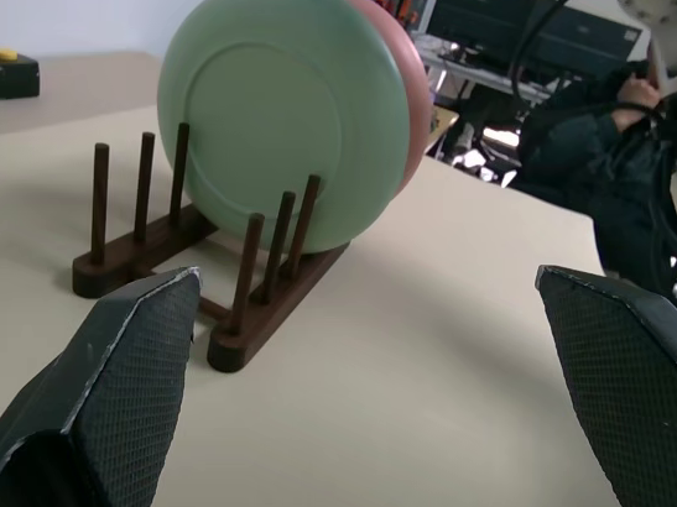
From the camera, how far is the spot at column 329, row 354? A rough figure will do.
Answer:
Measured from the camera, the spot at column 329, row 354 is 32 centimetres away.
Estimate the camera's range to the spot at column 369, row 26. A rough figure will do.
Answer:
The spot at column 369, row 26 appears at a camera distance of 28 centimetres.
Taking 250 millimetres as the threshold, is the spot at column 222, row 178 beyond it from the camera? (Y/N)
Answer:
Y
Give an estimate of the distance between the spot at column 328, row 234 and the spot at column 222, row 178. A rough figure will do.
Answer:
Measured in 3D, the distance from the spot at column 328, row 234 to the spot at column 222, row 178 is 8 centimetres.
